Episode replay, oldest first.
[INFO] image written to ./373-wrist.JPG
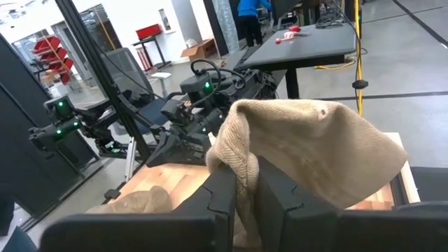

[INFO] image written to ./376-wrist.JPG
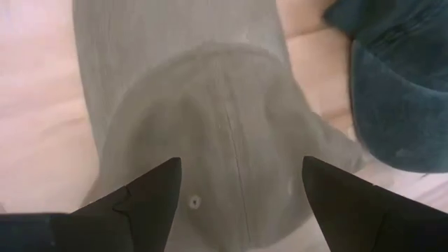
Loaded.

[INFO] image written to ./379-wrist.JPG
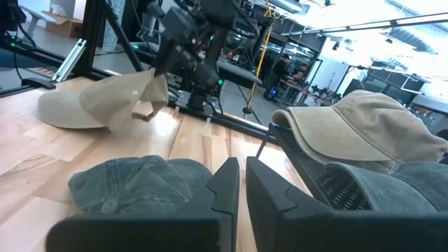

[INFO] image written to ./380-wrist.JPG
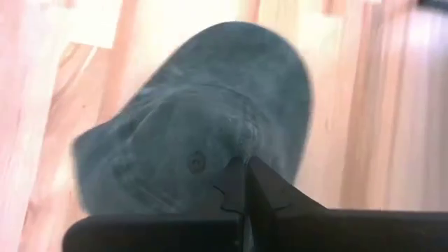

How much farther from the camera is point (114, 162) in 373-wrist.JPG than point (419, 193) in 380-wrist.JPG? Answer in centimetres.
240 cm

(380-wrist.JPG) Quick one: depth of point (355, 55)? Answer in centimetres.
around 24 cm

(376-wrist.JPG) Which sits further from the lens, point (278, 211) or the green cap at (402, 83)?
the green cap at (402, 83)

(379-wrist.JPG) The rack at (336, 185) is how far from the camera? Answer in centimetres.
around 28 cm

